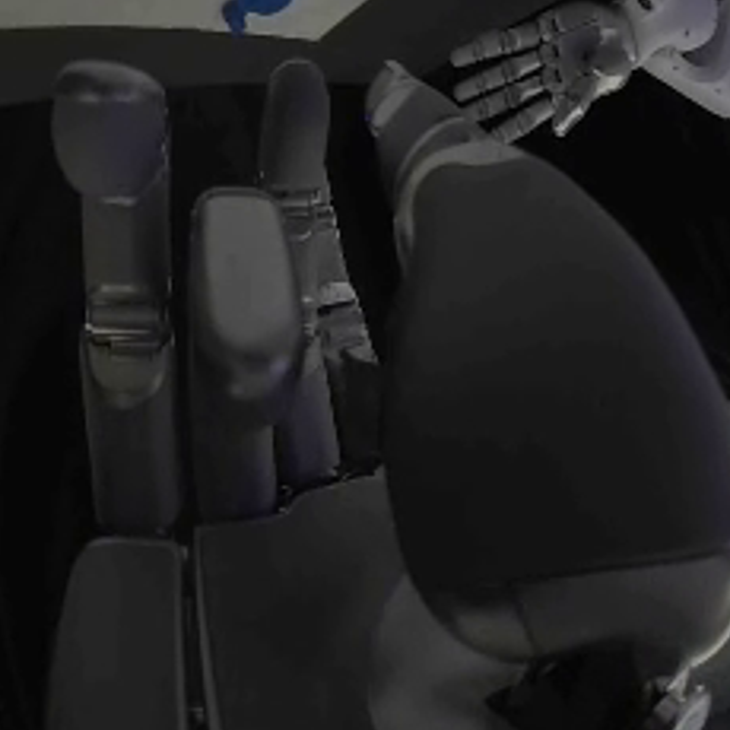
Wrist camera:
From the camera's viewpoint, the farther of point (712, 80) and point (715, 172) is point (715, 172).
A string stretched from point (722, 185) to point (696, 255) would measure 7.4 inches.
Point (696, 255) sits 38.4 inches from the camera.
